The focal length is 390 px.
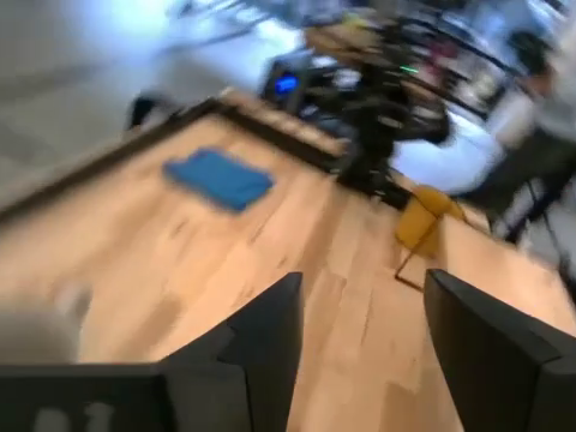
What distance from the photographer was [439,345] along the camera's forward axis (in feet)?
0.297

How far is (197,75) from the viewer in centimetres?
311.9

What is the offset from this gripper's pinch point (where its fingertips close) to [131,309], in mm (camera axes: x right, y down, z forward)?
(-194, 84, 342)

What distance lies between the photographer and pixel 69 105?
2192 mm

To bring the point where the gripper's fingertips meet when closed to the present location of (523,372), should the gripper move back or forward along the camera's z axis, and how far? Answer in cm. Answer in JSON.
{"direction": "back", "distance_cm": 5.1}

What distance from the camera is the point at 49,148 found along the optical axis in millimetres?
1866

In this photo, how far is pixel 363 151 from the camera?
0.829 meters

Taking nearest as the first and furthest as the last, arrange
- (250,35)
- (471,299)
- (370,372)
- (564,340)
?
(564,340) → (471,299) → (370,372) → (250,35)

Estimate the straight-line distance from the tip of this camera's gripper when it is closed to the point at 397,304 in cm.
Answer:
53.7

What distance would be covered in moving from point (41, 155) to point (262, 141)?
4.531ft

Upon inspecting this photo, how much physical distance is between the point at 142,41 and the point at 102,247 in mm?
3205

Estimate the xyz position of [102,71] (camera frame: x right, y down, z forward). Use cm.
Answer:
(-118.0, -92.8, 261.9)

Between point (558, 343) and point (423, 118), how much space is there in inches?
33.63

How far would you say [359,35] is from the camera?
2330 mm

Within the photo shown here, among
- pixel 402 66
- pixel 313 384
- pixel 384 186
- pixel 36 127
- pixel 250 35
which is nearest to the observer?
pixel 313 384

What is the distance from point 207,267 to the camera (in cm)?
53.6

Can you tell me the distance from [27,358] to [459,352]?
0.336m

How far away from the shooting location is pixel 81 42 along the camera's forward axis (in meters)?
2.824

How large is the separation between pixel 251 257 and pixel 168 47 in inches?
127.02

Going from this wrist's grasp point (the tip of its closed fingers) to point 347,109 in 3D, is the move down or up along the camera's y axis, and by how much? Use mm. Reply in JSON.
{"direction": "up", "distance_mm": 198}

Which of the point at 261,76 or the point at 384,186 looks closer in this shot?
the point at 384,186

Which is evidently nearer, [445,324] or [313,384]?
[445,324]

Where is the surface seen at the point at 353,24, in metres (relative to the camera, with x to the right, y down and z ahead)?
(0.438, -1.271, 2.554)

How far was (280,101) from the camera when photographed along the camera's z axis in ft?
8.743

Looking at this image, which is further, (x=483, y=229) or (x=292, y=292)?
(x=483, y=229)

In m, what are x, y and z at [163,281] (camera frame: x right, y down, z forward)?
(-0.151, 0.081, 0.493)

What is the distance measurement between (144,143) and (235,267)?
0.300 meters
